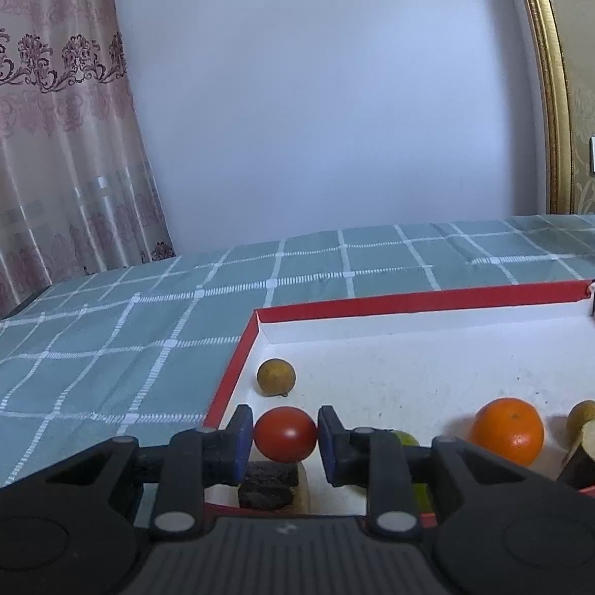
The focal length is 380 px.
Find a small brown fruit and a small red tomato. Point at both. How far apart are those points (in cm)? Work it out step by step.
Small brown fruit: at (275, 375), depth ≈ 25.7 cm
Small red tomato: at (286, 430), depth ≈ 14.0 cm
Offset in the image plane ≈ 0.9 cm
Depth offset = 25.7 - 14.0 = 11.7 cm
Distance = √(offset in the image plane² + depth offset²) = √(0.9² + 11.7²) = 11.7 cm
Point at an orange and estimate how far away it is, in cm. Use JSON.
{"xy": [506, 427], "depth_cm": 16.4}
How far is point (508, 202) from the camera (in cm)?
87.7
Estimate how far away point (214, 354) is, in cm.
33.4
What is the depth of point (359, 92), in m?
0.862
